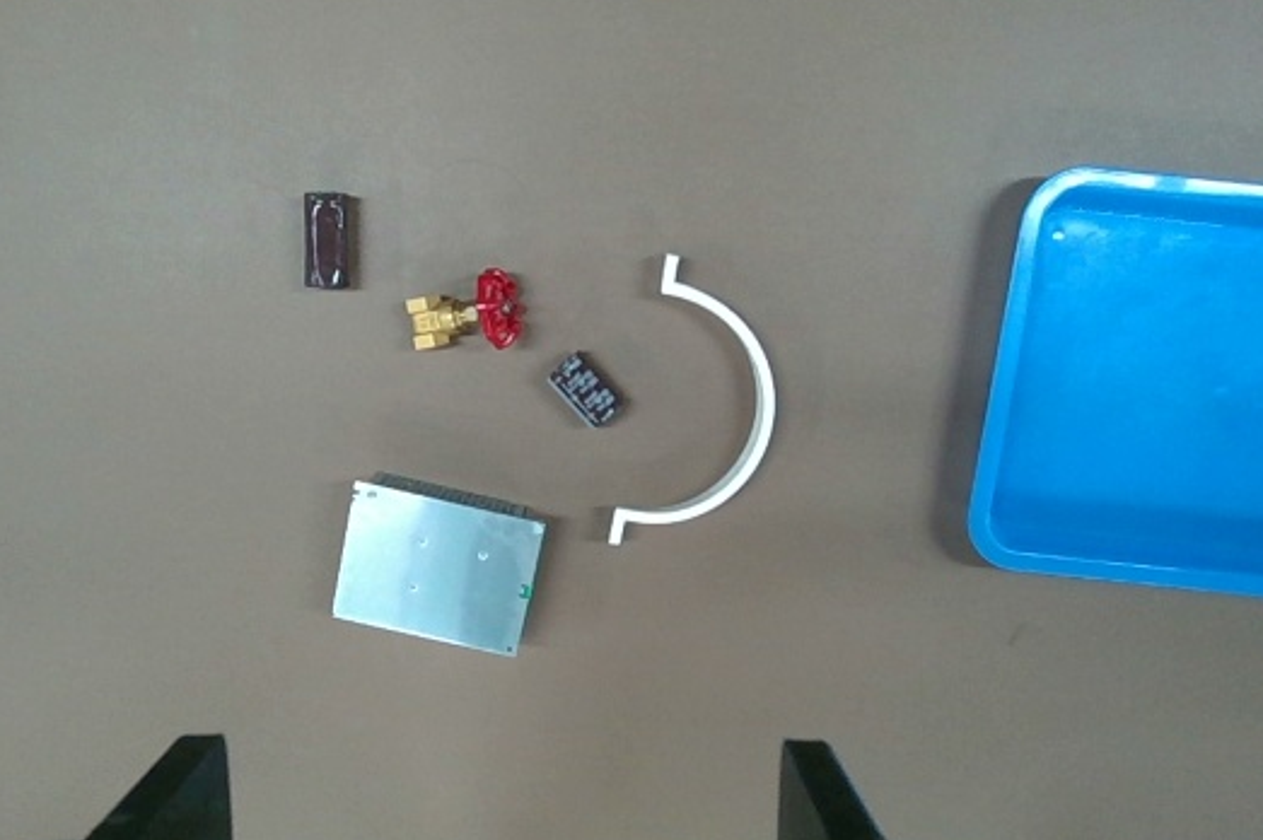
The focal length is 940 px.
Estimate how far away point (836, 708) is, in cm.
68.1
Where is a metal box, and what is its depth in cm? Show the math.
Location: (440, 561)
Edge pixels: (347, 543), (533, 584)
Size in pixels = √((533 - 347)² + (584 - 543)²) = 190 px
Actual size ≈ 12.9 cm
Depth = focal length × actual size / size in pixels = 940 × 12.9 / 190 = 63.8 cm
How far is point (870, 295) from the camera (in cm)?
62.7
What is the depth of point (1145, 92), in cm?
59.9
